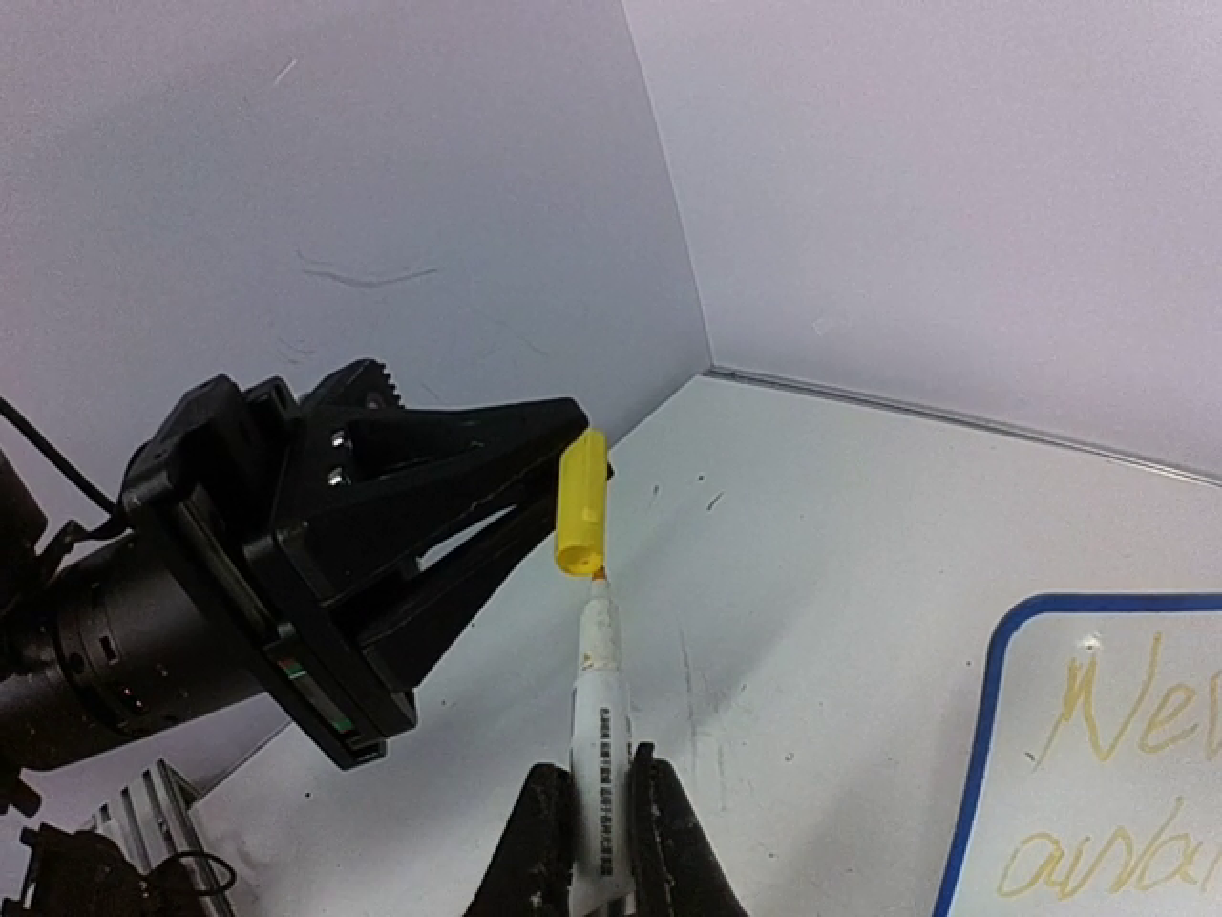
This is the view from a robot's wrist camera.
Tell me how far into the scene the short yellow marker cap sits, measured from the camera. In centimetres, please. 15.5
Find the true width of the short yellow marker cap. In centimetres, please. 1.1
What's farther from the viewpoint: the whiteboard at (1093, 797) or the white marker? whiteboard
